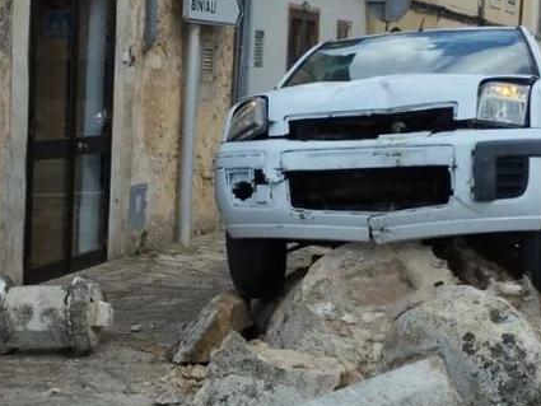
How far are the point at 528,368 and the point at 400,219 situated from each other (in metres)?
1.45

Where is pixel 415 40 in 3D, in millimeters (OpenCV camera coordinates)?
(923, -1037, 7370)

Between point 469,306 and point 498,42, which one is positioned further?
point 498,42

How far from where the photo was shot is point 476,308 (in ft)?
15.7

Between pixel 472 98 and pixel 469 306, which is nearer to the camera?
pixel 469 306

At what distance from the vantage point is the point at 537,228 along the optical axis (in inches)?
232

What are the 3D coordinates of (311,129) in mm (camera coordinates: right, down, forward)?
(217, -394, 6149)

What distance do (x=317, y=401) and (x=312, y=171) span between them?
5.82 ft

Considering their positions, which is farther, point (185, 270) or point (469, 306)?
point (185, 270)

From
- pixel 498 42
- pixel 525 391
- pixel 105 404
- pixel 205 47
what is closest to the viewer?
pixel 525 391

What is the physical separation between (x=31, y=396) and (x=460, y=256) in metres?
2.40

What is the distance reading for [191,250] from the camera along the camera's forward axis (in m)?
10.8

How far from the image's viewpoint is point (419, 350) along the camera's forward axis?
4801 mm

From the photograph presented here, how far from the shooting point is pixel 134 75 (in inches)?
393

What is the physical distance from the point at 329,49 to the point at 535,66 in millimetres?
1433

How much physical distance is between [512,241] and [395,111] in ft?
3.49

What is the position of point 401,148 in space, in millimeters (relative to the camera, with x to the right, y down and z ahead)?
(649, -271, 5732)

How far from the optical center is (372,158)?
5773mm

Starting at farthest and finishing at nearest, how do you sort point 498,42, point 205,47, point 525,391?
point 205,47 → point 498,42 → point 525,391

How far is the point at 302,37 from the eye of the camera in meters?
15.3

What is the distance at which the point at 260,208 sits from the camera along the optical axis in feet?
20.1

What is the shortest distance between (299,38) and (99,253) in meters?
6.42

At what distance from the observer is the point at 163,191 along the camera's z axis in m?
10.8
